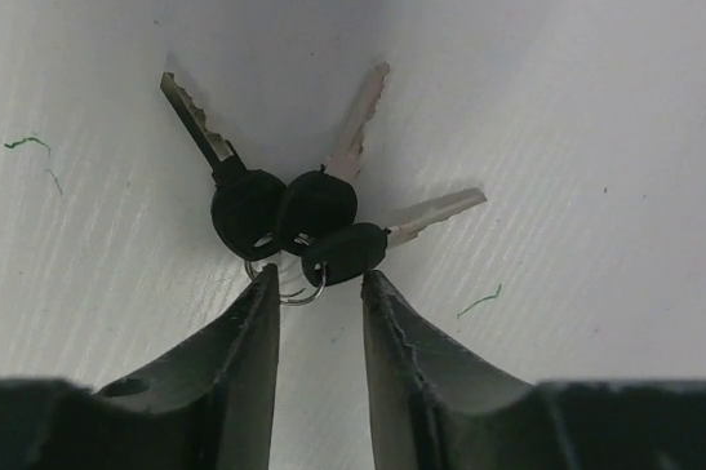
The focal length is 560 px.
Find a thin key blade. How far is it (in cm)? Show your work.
Location: (342, 163)
Opposite edges: (337, 176), (389, 67)
Size in the image = sqrt((389 - 337)^2 + (176 - 67)^2) = 121 px
True size ≈ 3.2 cm
Distance from the camera = focal length * true size / size in the image = 560 * 3.2 / 121 = 14.8 cm
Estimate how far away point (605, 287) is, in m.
0.177
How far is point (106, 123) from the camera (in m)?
0.141
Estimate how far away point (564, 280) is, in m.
0.174
